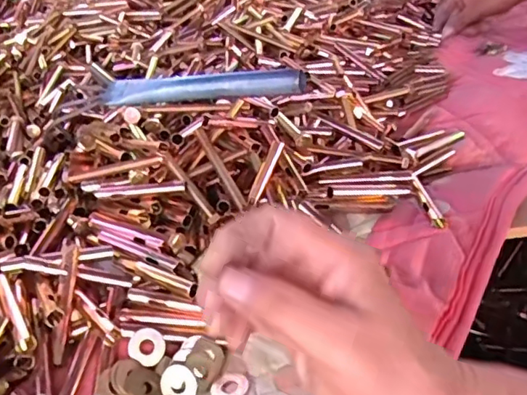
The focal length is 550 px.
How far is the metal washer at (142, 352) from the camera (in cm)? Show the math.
Edge pixels: (146, 327), (146, 367)
Real size: about 2.7 cm
Size in the image = 367 - 327 = 40 px
Depth = focal length * real size / size in the image = 550 * 2.7 / 40 = 37.1 cm
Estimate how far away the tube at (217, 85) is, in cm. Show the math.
Edge pixels: (103, 93), (307, 80)
Real size: about 19.8 cm
Size in the image = sqrt((307 - 103)^2 + (93 - 80)^2) = 204 px
Depth = focal length * real size / size in the image = 550 * 19.8 / 204 = 53.4 cm
